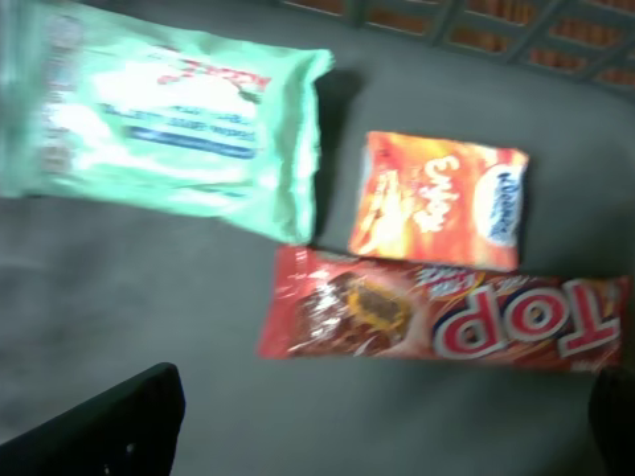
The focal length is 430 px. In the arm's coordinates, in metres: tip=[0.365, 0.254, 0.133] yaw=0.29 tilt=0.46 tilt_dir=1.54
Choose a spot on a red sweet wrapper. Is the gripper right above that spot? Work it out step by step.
Red sweet wrapper: at (357, 306)
Where the gripper would land: (346, 309)
Offset right in the image ≈ 0.006 m
Offset up in the image ≈ 0.001 m
Image right, in the arm's axes = (cos(yaw), sin(yaw)) = (cos(0.29), sin(0.29)) = (0.958, 0.286)
Image up, in the arm's axes = (-sin(yaw), cos(yaw)) = (-0.286, 0.958)
Move = offset right × image right + offset up × image up = 0.006 × (0.958, 0.286) + 0.001 × (-0.286, 0.958) = (0.005, 0.003) m
Goal = tip + move = (0.365, 0.254) + (0.005, 0.003) = (0.370, 0.257) m
Distance to move = √(0.005² + 0.003²) = 0.006 m
Lined up (within 0.02 m)? 0.006 < 0.02, so yes
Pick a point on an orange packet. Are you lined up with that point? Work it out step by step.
Orange packet: at (442, 192)
Where the gripper would land: (346, 309)
Offset right in the image ≈ 0.039 m
Offset up in the image ≈ 0.052 m
Image right, in the arm's axes = (cos(yaw), sin(yaw)) = (cos(0.29), sin(0.29)) = (0.958, 0.286)
Image up, in the arm's axes = (-sin(yaw), cos(yaw)) = (-0.286, 0.958)
Move = offset right × image right + offset up × image up = 0.039 × (0.958, 0.286) + 0.052 × (-0.286, 0.958) = (0.022, 0.061) m
Goal = tip + move = (0.365, 0.254) + (0.022, 0.061) = (0.387, 0.315) m
Distance to move = √(0.022² + 0.061²) = 0.065 m
Lined up (within 0.02 m)? 0.065 ≥ 0.02, so no
